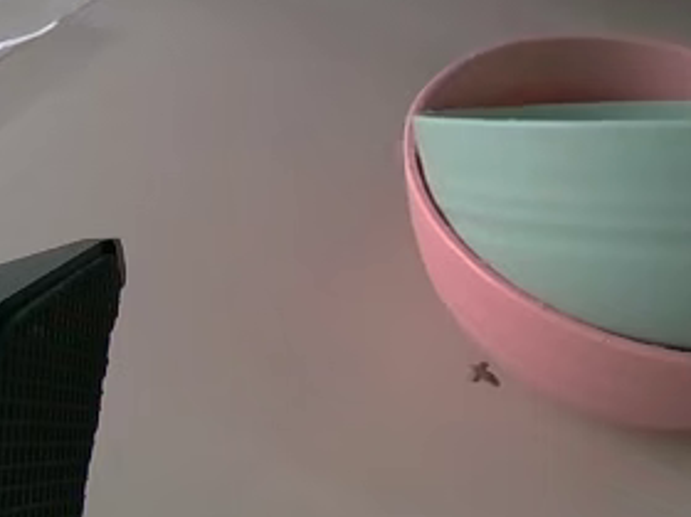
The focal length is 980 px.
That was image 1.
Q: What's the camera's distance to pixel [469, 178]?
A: 22.2 cm.
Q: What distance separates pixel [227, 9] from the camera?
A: 39.6 cm.
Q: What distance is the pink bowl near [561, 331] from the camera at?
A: 22.0 cm.
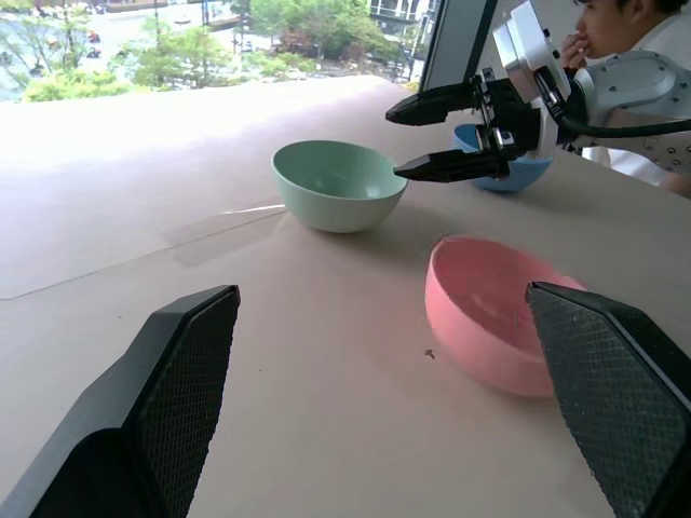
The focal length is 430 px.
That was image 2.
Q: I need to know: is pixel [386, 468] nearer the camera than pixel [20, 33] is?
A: Yes.
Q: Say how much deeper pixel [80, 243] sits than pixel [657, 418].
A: 28.6 cm.
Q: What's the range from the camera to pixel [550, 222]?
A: 49.8 cm.
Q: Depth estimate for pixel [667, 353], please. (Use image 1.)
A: 21.2 cm.
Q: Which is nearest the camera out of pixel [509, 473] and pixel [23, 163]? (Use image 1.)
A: Pixel [509, 473].
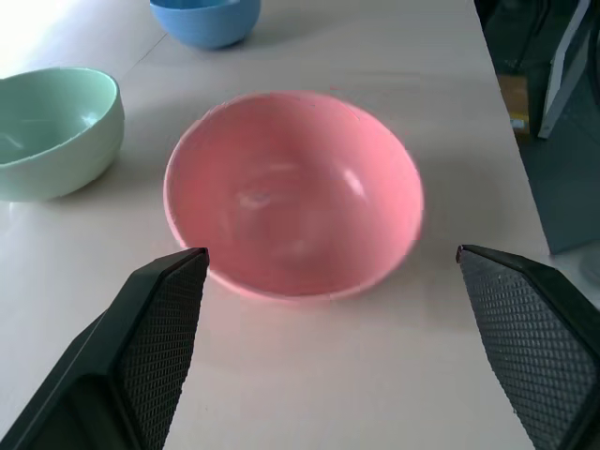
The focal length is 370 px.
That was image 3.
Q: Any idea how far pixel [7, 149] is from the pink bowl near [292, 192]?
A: 24.0 cm.
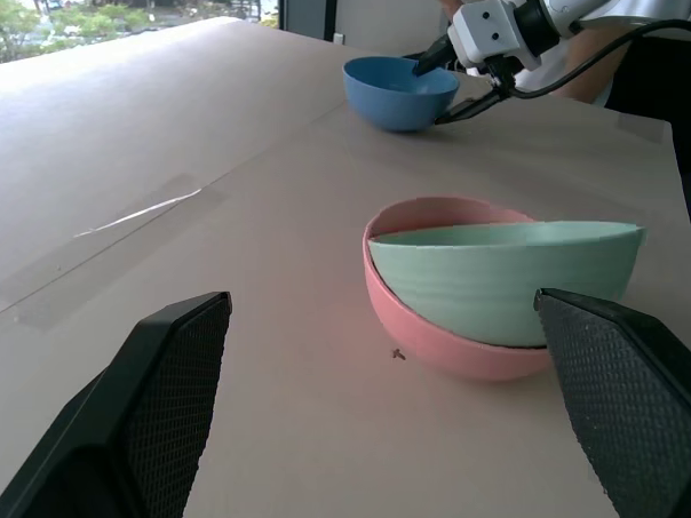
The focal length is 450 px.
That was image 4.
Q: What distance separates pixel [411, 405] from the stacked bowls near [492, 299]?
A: 7.6 cm.
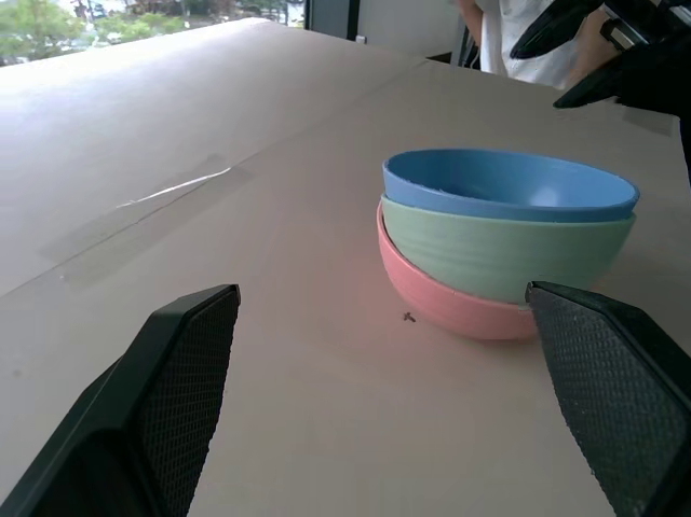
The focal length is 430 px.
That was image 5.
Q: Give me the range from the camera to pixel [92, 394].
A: 6.1 cm.
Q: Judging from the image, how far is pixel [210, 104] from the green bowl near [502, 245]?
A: 43.9 cm.
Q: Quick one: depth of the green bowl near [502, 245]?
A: 19.2 cm.
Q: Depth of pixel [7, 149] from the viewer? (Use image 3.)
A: 29.7 cm.
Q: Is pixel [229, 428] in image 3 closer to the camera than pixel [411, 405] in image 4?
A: Yes.
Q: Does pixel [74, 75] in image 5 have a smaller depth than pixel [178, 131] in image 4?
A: No.
